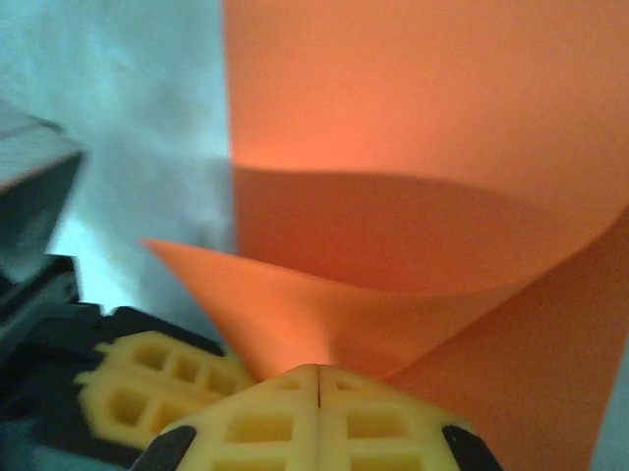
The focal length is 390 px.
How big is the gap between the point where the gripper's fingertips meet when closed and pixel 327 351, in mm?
11

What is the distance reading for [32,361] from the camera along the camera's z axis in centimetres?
10.3

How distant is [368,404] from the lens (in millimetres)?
71

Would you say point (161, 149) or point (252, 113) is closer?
point (252, 113)

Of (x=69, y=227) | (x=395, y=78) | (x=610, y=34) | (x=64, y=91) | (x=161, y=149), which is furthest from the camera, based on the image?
(x=69, y=227)

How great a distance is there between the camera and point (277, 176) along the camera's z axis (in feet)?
0.344

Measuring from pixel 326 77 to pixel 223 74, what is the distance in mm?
38

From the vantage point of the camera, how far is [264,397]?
7.4 centimetres

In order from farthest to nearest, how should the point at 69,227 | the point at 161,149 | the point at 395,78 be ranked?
the point at 69,227 > the point at 161,149 > the point at 395,78

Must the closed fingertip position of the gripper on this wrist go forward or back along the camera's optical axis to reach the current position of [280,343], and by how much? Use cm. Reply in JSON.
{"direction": "forward", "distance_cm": 2.0}

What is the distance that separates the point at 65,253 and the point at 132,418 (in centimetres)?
18.9

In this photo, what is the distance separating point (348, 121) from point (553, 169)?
42 millimetres

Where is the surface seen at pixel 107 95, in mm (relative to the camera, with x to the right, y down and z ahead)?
(-87, -61, 162)

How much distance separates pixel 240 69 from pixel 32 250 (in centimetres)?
7.6

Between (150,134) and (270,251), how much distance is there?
0.237 ft

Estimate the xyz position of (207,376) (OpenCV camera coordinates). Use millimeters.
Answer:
(-34, 44, 123)

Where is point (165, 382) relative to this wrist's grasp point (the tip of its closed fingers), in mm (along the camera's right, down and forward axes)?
(-44, 6, 19)

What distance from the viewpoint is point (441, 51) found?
70mm

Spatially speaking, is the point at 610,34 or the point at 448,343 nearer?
the point at 610,34

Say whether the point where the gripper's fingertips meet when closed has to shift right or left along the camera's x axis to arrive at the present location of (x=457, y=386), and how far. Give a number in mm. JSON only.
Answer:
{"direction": "right", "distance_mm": 30}

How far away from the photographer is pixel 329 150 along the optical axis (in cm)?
9.1

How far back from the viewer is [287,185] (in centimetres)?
10.3

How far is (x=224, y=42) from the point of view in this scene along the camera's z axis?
0.107m

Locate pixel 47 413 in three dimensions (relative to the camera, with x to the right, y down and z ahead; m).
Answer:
(-0.064, 0.042, 0.091)

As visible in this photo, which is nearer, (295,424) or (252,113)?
(295,424)

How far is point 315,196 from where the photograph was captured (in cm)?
9.7

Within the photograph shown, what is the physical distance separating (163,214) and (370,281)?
9.6 cm
